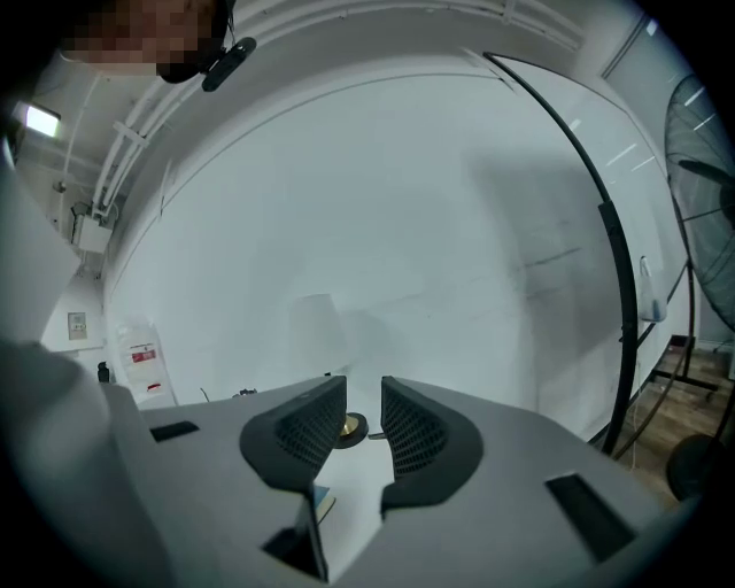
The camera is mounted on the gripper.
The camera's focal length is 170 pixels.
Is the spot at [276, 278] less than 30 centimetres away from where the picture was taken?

No

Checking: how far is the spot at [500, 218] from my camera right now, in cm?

46.2 centimetres

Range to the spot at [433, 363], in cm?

47.1 centimetres

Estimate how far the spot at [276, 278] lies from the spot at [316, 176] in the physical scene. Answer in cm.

40.8 centimetres

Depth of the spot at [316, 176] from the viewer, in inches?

22.4 inches

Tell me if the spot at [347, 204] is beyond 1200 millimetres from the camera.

No

